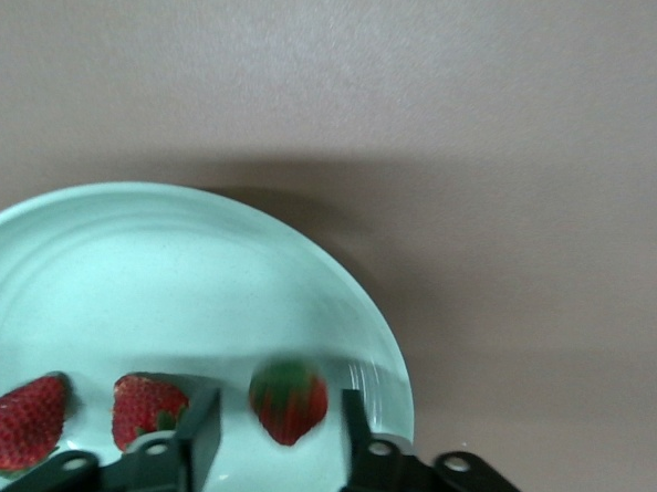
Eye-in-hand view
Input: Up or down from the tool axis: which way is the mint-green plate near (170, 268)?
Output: Up.
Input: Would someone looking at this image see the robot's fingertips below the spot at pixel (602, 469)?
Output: No.
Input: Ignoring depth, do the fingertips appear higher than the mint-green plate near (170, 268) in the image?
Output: No.
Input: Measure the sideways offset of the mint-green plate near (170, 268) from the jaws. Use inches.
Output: Left 1.7 inches.
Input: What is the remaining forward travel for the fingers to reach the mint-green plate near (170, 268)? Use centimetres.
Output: 0.9 centimetres.
